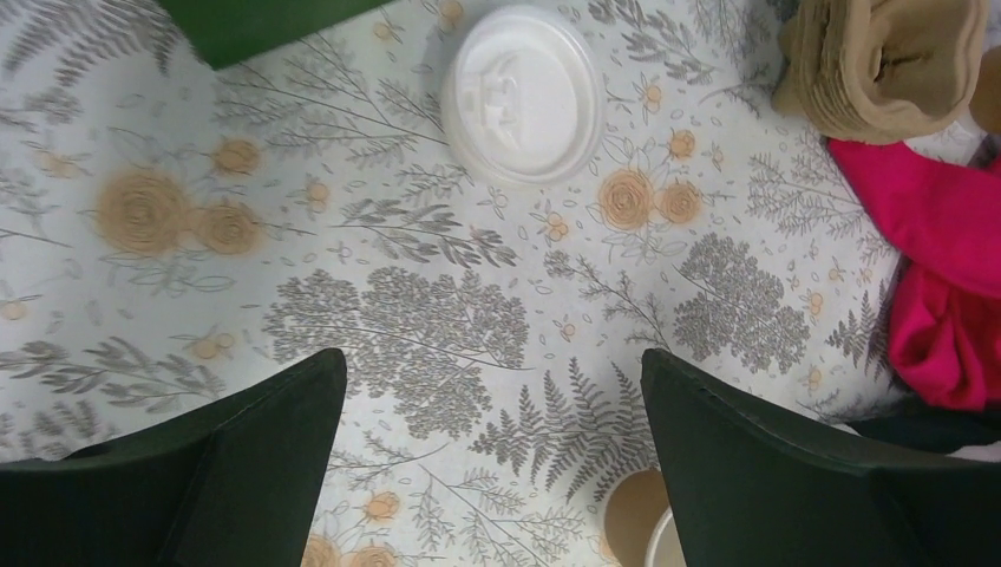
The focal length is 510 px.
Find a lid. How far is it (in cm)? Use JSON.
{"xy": [523, 96], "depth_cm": 27.1}
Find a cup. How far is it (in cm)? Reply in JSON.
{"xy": [632, 520], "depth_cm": 30.4}
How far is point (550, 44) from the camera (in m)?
0.273
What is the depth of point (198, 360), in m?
0.278
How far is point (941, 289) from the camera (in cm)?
39.7
